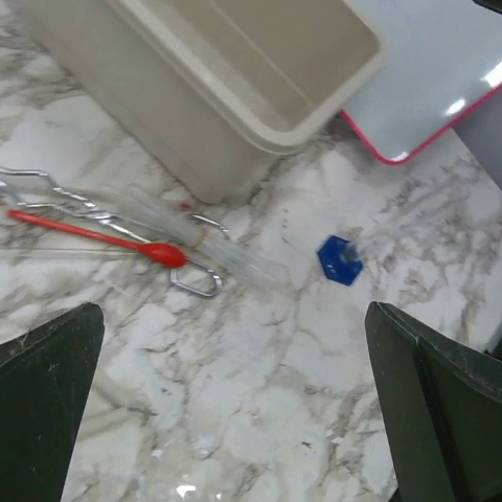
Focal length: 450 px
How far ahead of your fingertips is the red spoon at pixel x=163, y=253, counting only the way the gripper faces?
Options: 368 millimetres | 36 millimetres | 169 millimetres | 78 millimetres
169 millimetres
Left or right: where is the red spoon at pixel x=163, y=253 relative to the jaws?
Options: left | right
left
